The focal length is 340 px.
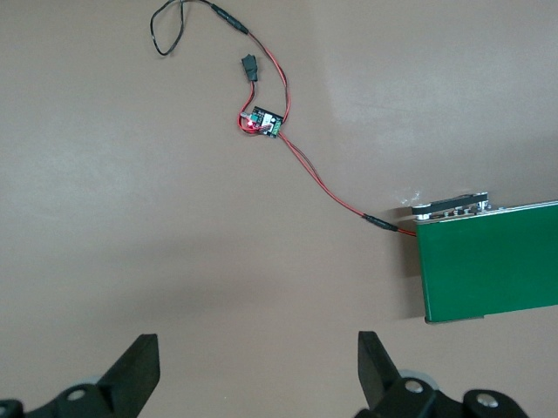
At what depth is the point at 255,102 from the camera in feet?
1.75

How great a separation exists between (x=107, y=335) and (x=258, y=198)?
0.36 m

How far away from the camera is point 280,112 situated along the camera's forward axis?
534 millimetres

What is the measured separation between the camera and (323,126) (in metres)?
0.54

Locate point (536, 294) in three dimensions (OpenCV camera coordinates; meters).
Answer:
(0.367, 0.118, 0.482)

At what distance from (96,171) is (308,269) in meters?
0.39

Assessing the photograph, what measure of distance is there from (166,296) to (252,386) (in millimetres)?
218

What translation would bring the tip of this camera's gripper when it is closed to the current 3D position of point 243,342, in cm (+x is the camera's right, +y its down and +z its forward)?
(-5.5, 16.2, 41.7)

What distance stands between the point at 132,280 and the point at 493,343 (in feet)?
2.05

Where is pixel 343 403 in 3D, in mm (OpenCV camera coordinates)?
(108, 336, 590)

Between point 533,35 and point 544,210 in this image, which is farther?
point 533,35

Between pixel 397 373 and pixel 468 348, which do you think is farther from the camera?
pixel 468 348

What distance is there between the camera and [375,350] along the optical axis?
5.09 inches

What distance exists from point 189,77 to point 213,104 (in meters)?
0.06

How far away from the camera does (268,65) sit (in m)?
0.53

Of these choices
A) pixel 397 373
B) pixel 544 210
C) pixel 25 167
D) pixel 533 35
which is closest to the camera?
pixel 397 373

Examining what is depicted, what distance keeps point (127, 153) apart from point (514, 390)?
0.77 m

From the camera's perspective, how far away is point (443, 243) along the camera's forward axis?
1.585 feet

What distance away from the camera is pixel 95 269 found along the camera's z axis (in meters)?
0.57

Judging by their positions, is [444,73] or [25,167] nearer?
[444,73]

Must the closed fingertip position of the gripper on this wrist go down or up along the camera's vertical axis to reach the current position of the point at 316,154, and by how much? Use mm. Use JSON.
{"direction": "up", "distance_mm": 155}

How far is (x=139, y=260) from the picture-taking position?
568mm

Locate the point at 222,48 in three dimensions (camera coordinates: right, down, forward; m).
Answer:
(-0.092, -0.257, 0.524)

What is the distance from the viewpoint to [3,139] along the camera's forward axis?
1.802ft

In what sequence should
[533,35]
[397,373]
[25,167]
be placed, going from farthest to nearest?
[25,167] → [533,35] → [397,373]

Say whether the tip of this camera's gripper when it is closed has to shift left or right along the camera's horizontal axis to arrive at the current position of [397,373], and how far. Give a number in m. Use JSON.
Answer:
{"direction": "right", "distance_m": 0.050}

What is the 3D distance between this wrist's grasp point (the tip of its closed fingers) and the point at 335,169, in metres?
0.41
